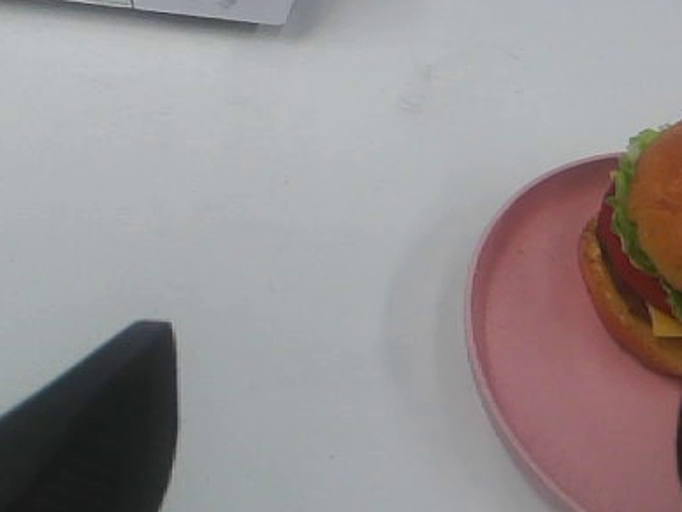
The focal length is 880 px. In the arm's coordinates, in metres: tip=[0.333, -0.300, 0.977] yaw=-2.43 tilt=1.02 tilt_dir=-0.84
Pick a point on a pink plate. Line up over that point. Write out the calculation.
Pink plate: pixel (580, 423)
Spot straight below the gripper: below the image
Gap right in the image ≈ 0.058 m
Gap up in the image ≈ 0.089 m
Image right, in the arm's axes = (cos(yaw), sin(yaw)) = (cos(-2.43), sin(-2.43)) = (-0.757, -0.653)
Image up, in the arm's axes = (-sin(yaw), cos(yaw)) = (0.653, -0.757)
Move = gap right × image right + gap up × image up = 0.058 × (-0.757, -0.653) + 0.089 × (0.653, -0.757) = (0.014, -0.105) m
Target = tip + move = (0.333, -0.300) + (0.014, -0.105) = (0.347, -0.405) m
Length of the move = √(0.014² + (-0.105)²) = 0.106 m
Lined up before the move (within 0.02 m)? 0.106 ≥ 0.02, so no
